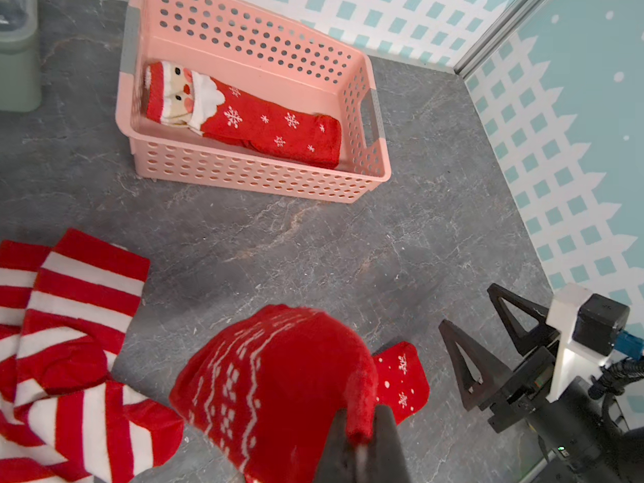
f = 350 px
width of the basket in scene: 30.3 cm
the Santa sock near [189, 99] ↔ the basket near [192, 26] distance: 9.9 cm
